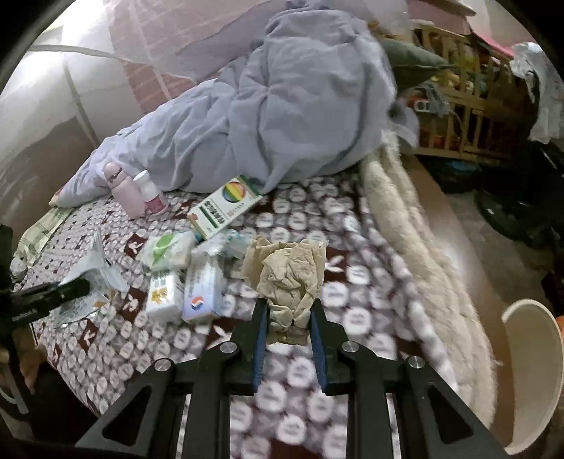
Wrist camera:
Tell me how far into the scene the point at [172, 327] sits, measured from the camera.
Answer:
24.1 cm
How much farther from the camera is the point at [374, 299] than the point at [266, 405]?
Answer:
4.3 cm
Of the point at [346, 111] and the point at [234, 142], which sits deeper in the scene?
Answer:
the point at [234, 142]
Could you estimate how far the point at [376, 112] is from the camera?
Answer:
21.6 cm
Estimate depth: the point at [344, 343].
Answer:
7.9 cm
